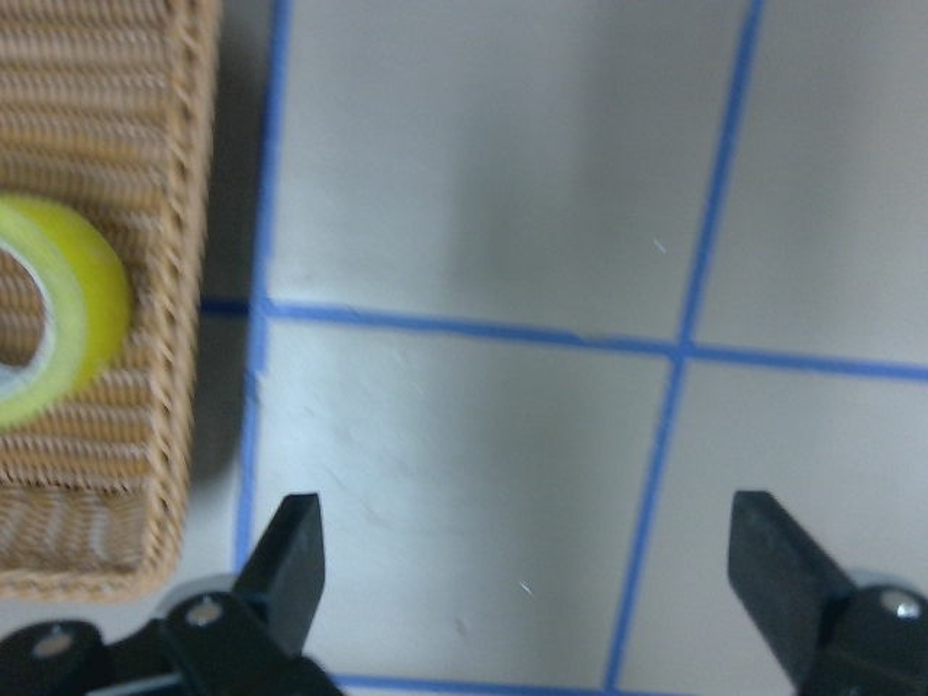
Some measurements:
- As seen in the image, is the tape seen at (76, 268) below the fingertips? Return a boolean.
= false
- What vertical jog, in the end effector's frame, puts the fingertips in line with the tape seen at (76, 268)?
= up 0.041 meters
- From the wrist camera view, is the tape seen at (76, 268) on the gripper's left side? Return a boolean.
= true
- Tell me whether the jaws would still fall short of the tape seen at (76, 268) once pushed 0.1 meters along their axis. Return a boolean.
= true
